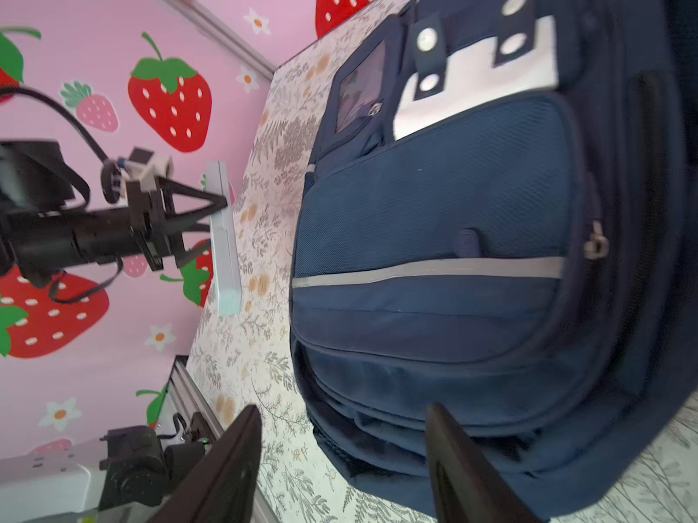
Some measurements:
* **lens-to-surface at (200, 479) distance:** 6.5 cm
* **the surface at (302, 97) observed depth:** 58.3 cm
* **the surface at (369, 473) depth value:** 20.9 cm
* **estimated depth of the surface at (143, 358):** 67.5 cm
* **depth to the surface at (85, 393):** 61.3 cm
